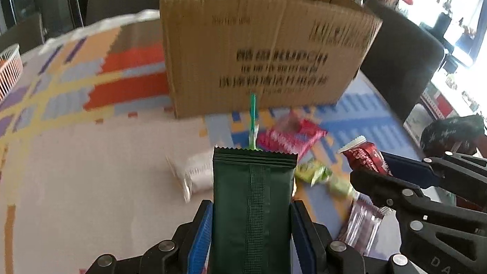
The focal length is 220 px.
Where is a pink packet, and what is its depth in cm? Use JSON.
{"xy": [292, 134], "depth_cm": 23.7}
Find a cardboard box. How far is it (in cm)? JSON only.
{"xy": [290, 41], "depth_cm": 18.5}
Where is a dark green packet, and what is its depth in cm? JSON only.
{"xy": [249, 263], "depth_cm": 10.1}
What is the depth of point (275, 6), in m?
0.15
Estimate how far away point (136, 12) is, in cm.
51.0
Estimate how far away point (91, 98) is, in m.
0.25
